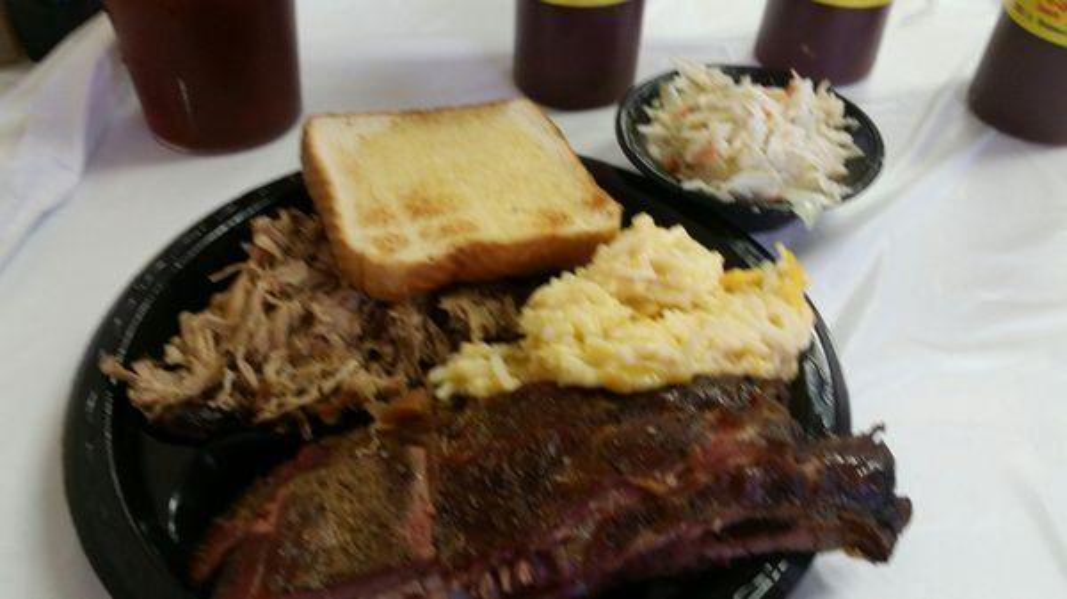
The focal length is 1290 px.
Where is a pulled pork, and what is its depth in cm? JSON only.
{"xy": [303, 338], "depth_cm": 42.7}
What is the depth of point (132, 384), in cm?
39.5
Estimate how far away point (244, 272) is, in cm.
43.3
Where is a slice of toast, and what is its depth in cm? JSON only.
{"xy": [450, 196], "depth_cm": 46.3}
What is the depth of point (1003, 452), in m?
0.425
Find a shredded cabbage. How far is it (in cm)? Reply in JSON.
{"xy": [753, 139], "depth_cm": 49.4}
